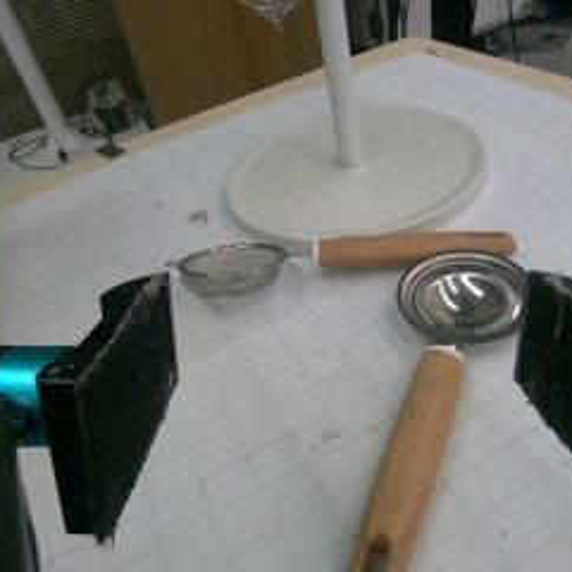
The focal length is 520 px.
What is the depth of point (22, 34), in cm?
194.7
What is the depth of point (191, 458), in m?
0.251
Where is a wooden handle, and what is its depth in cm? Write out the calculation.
Position in the image: (375, 251)
Opposite edges: (317, 253), (515, 245)
Apparent span = √((515 - 317)² + (253 - 245)²) = 198 px
Real span ≈ 11.7 cm
Distance = focal length × real span / apparent span = 520 × 11.7 / 198 = 30.7 cm
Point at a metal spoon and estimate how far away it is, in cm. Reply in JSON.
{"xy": [463, 289], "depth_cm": 28.3}
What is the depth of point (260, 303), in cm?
32.7
